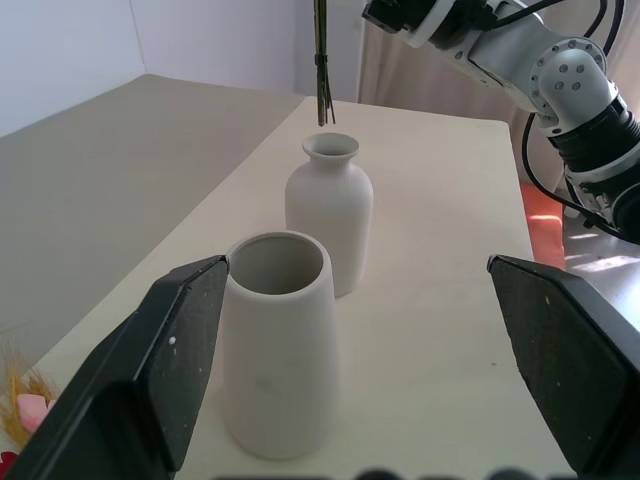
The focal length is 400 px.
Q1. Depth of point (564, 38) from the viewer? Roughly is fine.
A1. About 28 centimeters from the camera.

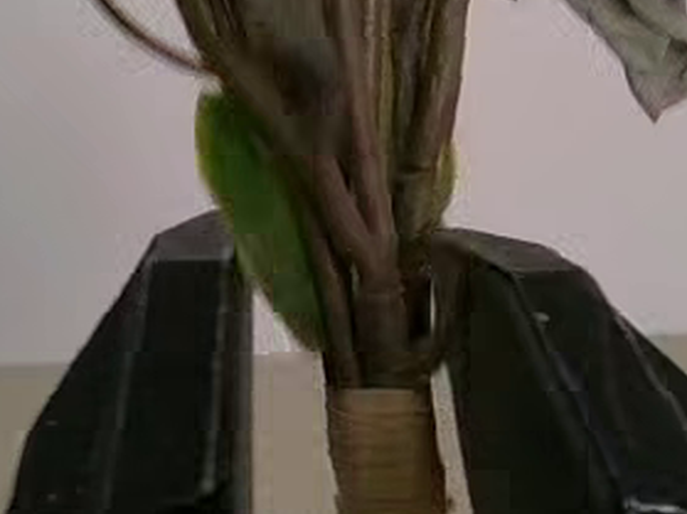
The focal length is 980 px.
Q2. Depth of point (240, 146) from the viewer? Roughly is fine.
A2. About 9 centimeters from the camera.

